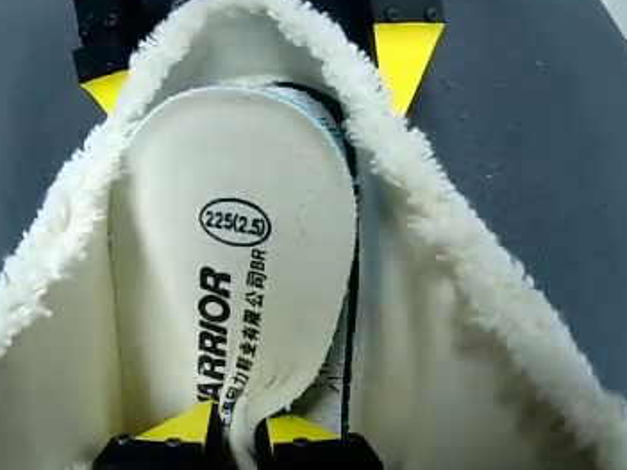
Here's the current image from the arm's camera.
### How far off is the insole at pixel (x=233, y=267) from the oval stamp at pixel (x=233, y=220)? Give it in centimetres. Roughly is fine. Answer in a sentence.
Going straight from the oval stamp at pixel (x=233, y=220) to the insole at pixel (x=233, y=267) covers 1 centimeter.

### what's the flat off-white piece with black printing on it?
a shoe insole

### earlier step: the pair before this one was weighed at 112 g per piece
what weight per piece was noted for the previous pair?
112 g

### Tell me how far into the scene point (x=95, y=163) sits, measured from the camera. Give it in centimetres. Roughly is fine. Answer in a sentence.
The camera is separated from point (x=95, y=163) by 8 centimeters.

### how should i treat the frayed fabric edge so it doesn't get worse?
move it gently and avoid snagging or tugging the loose threads.

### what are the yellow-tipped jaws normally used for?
they're for gripping and holding things.

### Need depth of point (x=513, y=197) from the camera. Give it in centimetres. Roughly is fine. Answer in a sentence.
In camera coordinates, point (x=513, y=197) has a depth of 12 centimeters.

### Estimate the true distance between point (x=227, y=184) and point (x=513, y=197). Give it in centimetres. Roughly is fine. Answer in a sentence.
The estimated distance from point (x=513, y=197) to point (x=227, y=184) is 10 centimeters.

